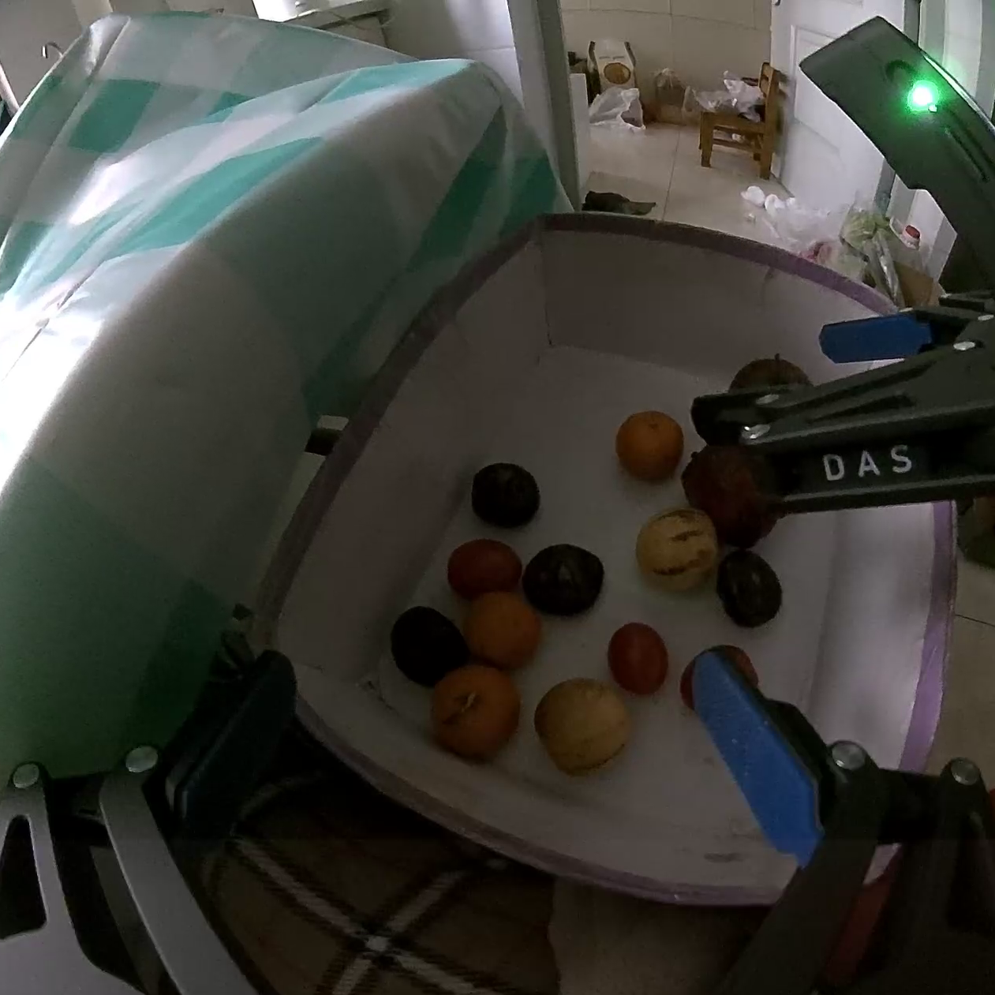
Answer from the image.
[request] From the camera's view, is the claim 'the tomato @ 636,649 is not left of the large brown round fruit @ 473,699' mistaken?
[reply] no
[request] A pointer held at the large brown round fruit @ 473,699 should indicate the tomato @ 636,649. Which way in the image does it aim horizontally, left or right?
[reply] right
